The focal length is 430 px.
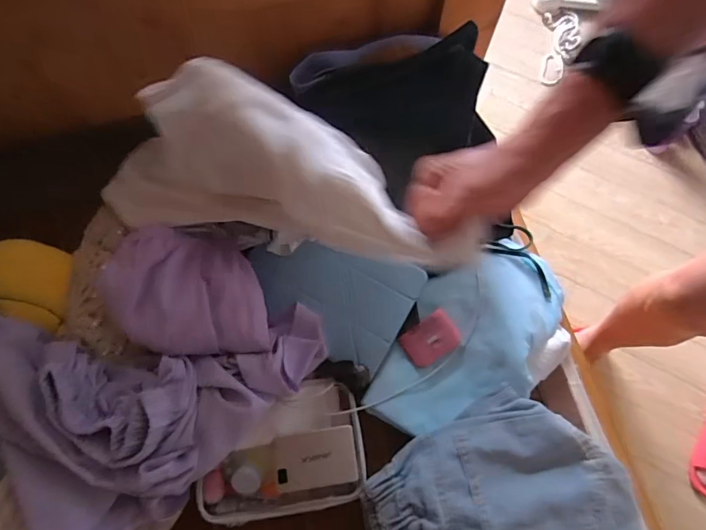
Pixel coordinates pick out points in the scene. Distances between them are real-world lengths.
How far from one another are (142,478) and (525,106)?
1322 millimetres

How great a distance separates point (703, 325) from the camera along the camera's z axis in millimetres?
589

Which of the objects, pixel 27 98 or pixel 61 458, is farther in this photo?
pixel 27 98

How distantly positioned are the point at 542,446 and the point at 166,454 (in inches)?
18.09

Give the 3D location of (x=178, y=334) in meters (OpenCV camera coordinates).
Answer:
(-0.230, 0.092, 0.573)

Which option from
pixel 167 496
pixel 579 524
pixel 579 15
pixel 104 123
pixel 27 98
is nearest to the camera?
pixel 579 524

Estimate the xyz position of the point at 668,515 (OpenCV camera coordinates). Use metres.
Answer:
(0.690, 0.548, 0.946)

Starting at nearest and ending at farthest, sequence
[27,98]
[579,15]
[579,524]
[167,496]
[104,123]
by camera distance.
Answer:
[579,524] < [167,496] < [27,98] < [104,123] < [579,15]

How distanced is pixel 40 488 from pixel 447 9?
32.24 inches

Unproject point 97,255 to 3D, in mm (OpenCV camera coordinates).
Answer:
(-366, -13, 624)

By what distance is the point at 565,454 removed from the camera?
515 millimetres

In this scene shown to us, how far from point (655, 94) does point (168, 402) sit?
0.578 meters

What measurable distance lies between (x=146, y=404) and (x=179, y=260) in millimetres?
184

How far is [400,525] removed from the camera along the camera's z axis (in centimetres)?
50.7

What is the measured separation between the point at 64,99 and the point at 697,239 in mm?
1444

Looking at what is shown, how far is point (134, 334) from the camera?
0.569m

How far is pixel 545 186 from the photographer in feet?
1.180

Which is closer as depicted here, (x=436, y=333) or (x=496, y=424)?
(x=496, y=424)

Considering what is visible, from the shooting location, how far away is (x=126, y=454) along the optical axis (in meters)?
0.540

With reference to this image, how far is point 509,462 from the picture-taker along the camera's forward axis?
521 mm

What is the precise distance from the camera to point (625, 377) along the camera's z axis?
1.027 m

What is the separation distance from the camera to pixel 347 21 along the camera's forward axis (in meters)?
0.615

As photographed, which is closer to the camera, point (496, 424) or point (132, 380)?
point (496, 424)
